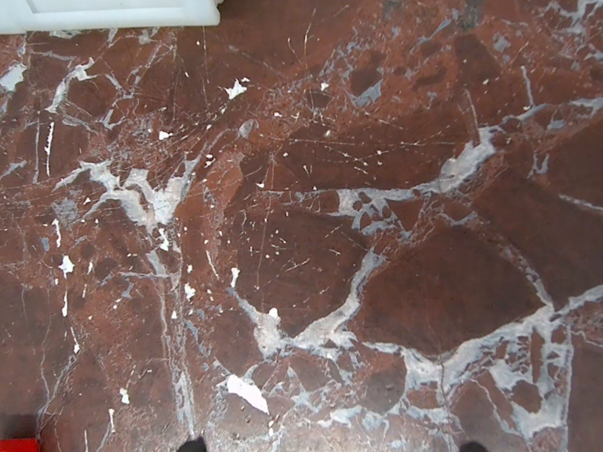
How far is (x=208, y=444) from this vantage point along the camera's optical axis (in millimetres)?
222

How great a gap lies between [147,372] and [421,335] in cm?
15.3

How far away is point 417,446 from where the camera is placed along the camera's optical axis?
0.195 metres

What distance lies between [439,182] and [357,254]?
54 mm

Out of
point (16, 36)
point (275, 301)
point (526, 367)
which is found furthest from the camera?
point (16, 36)

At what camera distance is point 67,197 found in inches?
10.19

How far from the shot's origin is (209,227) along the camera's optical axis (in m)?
0.233

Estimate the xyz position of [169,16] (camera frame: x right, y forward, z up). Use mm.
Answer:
(-68, 216, 102)

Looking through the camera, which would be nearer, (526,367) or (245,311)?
(526,367)

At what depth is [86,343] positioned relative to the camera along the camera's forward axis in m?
0.246

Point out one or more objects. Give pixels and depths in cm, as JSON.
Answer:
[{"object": "brown table", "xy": [574, 179], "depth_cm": 18.7}]

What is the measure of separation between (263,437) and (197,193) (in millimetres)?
130

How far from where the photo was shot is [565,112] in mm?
191

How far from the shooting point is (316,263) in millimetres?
216

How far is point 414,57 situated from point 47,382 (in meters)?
0.274

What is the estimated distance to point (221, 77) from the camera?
23.9 cm

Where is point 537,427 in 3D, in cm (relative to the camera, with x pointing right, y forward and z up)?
(11.1, 18.2, -8.9)
